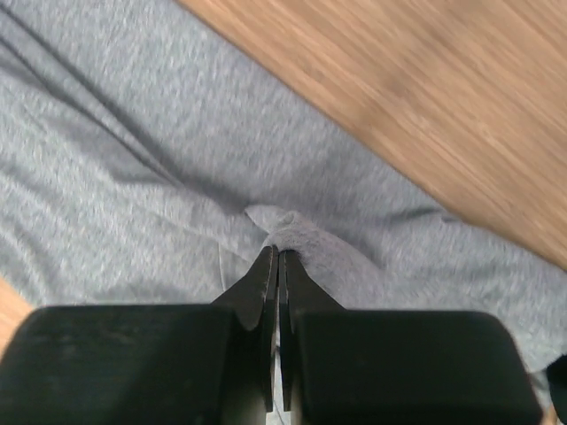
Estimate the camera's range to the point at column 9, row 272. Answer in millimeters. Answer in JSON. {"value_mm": 245}
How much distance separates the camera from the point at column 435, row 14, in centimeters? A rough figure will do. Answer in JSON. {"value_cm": 18}
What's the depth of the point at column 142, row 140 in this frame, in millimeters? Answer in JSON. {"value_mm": 214}
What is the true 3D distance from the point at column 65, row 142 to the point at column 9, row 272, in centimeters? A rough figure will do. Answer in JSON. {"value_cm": 11}
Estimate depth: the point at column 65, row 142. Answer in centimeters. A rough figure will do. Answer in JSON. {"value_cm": 20}
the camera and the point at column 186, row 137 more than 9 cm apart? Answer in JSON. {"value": true}
